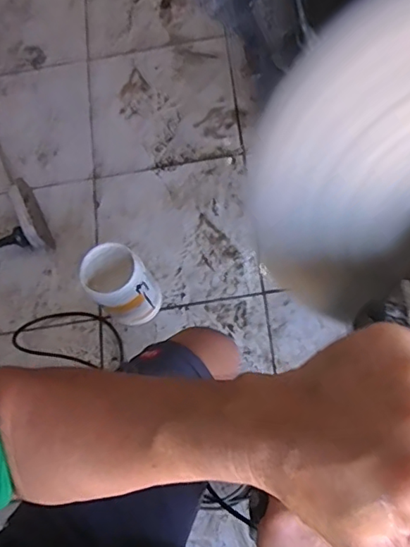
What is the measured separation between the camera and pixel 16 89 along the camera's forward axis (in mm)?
1247

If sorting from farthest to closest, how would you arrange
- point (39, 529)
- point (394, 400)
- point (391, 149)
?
1. point (39, 529)
2. point (391, 149)
3. point (394, 400)

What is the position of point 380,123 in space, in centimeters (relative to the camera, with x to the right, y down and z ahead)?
(8.7, -7.0, 26.0)

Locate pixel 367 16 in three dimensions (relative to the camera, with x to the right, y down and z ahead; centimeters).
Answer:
(7.4, -10.9, 24.3)

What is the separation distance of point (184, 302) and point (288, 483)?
740mm

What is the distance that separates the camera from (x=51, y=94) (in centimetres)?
122.6

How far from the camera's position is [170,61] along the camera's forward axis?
120.4cm

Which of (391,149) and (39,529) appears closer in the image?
(391,149)

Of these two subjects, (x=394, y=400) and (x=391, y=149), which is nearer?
(x=394, y=400)

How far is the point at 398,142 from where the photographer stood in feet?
0.865

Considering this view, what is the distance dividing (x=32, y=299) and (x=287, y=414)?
0.867 m

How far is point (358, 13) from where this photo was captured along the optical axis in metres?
0.244

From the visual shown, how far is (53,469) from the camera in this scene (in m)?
0.322

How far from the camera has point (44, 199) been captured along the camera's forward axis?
111.8 centimetres

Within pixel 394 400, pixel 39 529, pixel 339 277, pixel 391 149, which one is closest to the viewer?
pixel 394 400

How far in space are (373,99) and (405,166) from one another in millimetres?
38

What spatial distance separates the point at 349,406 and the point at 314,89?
0.151m

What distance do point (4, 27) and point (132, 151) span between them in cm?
44.5

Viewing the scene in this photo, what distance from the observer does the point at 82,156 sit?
3.730 feet

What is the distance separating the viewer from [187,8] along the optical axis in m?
1.258

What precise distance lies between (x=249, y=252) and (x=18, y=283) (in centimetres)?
43.2

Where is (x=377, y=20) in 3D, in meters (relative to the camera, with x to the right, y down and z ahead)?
(0.078, -0.107, 0.241)
